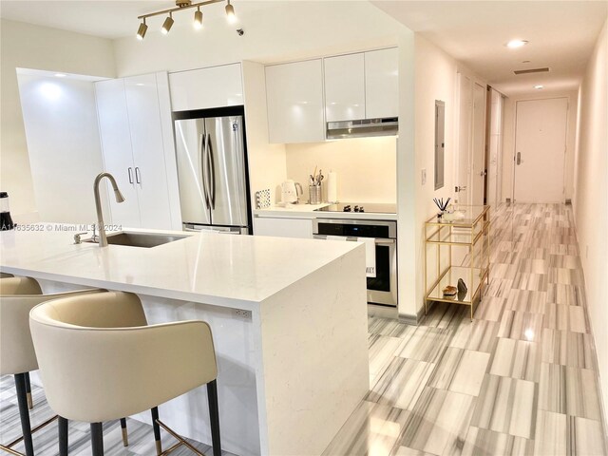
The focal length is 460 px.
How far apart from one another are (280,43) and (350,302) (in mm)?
2353

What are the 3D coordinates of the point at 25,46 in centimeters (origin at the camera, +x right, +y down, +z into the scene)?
(-237, -155, 390)

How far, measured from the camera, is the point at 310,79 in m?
3.99

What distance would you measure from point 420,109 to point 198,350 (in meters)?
2.64

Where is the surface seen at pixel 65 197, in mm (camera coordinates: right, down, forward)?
(-2518, -325, 4832)

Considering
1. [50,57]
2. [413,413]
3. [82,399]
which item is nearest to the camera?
[82,399]

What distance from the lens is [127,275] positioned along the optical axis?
2.05 metres

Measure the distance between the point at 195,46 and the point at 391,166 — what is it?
2.11 meters

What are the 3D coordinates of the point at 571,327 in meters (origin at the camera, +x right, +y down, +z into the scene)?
(2.05, 0.76, 3.52)

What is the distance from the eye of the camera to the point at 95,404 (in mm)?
1521

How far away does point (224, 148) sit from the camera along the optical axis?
4.20m

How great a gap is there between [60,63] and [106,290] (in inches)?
118

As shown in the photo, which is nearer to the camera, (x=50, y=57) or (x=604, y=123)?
(x=604, y=123)

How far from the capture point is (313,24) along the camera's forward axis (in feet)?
11.7

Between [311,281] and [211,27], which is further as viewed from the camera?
[211,27]

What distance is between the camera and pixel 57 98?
470 cm

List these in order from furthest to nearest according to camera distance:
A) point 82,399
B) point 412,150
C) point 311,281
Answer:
point 412,150 > point 311,281 > point 82,399

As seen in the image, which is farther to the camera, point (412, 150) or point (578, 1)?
point (412, 150)

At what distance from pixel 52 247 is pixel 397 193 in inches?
94.3

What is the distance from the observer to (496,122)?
8523 mm

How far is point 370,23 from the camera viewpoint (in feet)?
11.1

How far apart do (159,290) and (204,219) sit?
2.68 meters

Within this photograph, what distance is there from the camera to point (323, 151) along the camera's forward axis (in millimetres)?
4559
